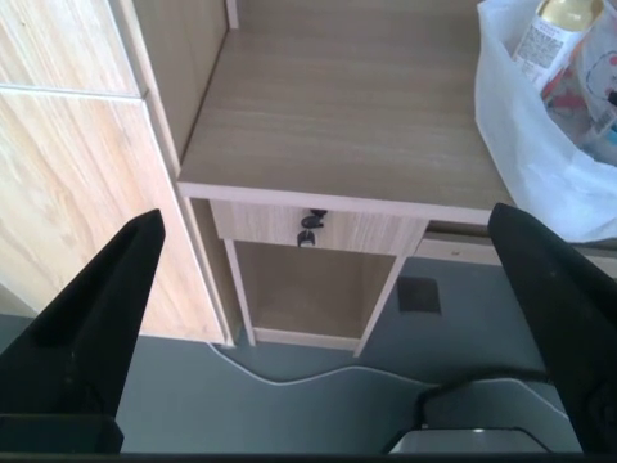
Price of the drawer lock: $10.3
[request] depth of the spot near [543, 167]
Answer in a sentence.
[reply] The estimated depth of the spot near [543, 167] from the camera is 43.3 centimeters.
[request] I need to know: is the point at [329, 25] over 42 centimeters from the camera?
[reply] Yes
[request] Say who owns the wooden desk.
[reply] I can't tell from the photo who owns the desk.
[request] Depth order question: does the point at [161, 434] come after the point at [435, 130] going away from the camera?
[reply] Yes
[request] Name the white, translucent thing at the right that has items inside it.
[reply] A plastic bag
[request] Of the two, the point at [581, 46] and the point at [312, 266], which one is farther back? Answer in a sentence.
[reply] Measured from the camera, the farther of the point at [581, 46] and the point at [312, 266] is the point at [312, 266].
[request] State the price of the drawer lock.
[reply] $10.3
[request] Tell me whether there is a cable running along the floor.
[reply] Yes, a thin cable runs along the floor.
